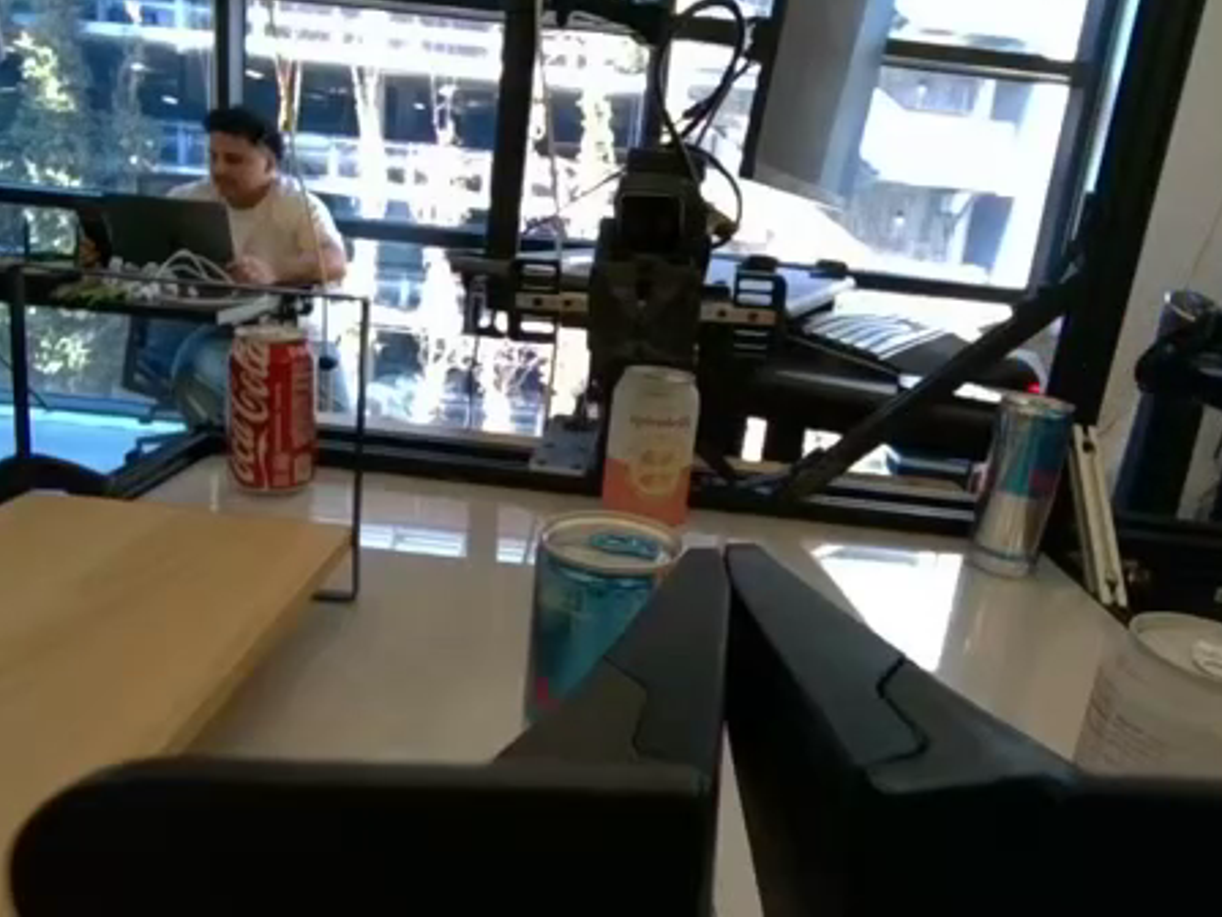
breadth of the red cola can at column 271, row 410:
0.062 metres
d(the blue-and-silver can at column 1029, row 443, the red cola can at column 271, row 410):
0.565 metres
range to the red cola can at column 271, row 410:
0.652 metres
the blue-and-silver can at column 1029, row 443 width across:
0.051 metres
